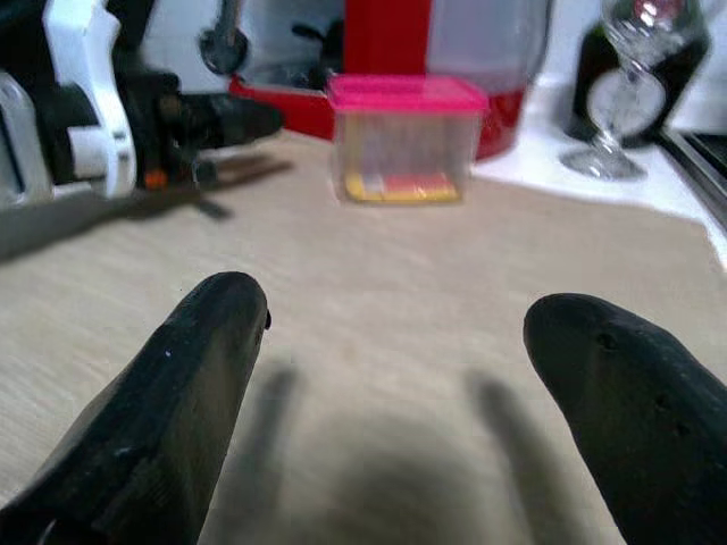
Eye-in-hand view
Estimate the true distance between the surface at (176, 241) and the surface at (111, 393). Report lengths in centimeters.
19.6
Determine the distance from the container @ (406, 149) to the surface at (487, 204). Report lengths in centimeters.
6.6
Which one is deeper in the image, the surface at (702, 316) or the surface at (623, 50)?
surface at (623, 50)
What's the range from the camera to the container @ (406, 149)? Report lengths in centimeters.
28.4
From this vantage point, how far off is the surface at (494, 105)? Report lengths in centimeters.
35.8
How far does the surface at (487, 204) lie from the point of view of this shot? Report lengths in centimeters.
30.1
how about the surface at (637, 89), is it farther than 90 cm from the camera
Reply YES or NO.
NO
